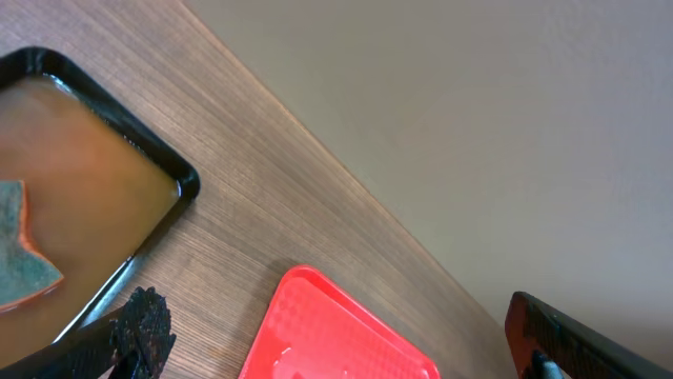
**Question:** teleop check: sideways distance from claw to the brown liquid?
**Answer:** 22.3 cm left.

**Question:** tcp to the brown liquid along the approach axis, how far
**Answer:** About 21.6 cm.

